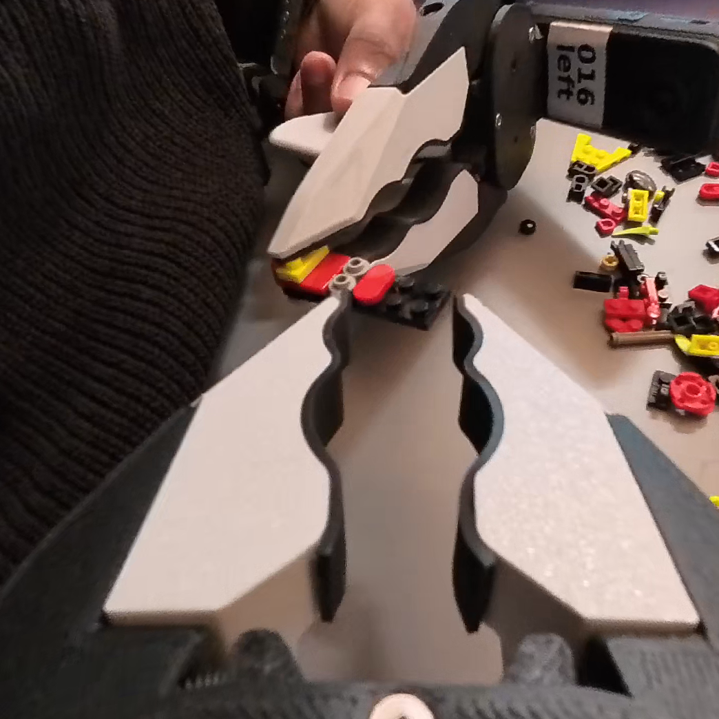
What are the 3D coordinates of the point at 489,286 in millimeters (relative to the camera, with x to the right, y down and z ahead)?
(62, -35, 255)

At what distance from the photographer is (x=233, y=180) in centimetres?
26.3

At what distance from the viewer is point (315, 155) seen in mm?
184

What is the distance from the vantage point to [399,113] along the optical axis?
0.554 ft

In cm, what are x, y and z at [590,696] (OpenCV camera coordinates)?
(2.2, 3.2, 5.1)

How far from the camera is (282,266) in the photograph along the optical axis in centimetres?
16.4

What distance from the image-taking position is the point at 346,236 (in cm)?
16.8

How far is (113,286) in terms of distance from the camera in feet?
0.68

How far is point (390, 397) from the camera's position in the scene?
0.753ft

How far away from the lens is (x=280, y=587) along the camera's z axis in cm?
6.9

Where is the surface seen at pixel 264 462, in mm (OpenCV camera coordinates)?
(-14, 15, 85)

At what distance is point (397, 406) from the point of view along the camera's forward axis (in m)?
0.23
